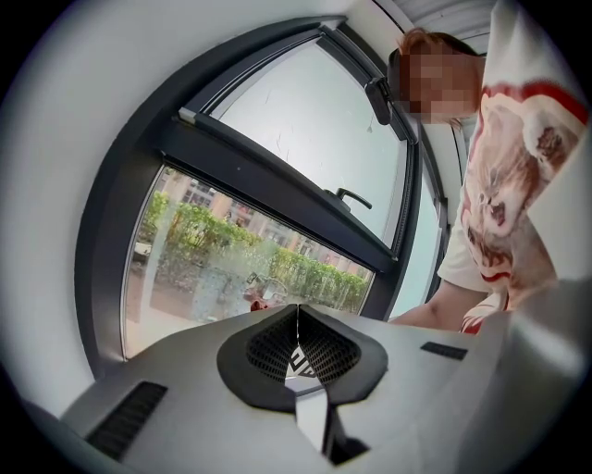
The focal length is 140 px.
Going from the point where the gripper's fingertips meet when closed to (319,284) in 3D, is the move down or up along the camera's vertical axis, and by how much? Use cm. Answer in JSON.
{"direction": "down", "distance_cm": 12.1}

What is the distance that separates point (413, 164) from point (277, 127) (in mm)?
775

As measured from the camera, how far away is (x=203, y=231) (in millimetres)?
297

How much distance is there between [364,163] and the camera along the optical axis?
48.6cm

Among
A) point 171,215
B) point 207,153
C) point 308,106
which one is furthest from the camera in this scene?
point 308,106

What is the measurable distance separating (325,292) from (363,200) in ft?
1.14

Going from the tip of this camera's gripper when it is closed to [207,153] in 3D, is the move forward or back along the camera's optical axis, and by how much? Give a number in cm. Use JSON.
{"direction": "forward", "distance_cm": 8.7}

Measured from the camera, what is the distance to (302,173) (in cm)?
35.6

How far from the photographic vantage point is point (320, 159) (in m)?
0.38

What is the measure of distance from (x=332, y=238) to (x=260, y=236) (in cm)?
18.9

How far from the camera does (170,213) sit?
0.25m

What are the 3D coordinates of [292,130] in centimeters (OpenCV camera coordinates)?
(-0.9, -28.9, 33.1)

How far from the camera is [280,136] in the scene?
12.51 inches

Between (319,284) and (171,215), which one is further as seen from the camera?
(319,284)

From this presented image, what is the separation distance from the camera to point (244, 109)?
10.43 inches

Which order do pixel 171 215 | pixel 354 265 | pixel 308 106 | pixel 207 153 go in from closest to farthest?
pixel 207 153 → pixel 171 215 → pixel 308 106 → pixel 354 265

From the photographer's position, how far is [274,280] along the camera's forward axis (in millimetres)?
398

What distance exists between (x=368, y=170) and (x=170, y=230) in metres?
0.68

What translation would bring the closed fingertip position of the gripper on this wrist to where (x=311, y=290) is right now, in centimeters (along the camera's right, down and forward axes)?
(4.4, 13.5, 35.0)

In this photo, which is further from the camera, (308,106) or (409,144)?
(409,144)

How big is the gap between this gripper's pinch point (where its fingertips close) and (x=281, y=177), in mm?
236

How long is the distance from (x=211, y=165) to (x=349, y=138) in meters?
0.47

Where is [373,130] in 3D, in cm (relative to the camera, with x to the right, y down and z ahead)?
(36.0, -48.8, 51.6)

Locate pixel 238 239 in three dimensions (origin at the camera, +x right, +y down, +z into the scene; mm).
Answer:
(-145, 10, 337)

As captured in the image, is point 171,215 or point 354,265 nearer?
point 171,215

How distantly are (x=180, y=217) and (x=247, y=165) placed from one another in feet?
0.64

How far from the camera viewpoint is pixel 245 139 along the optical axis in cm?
22.1
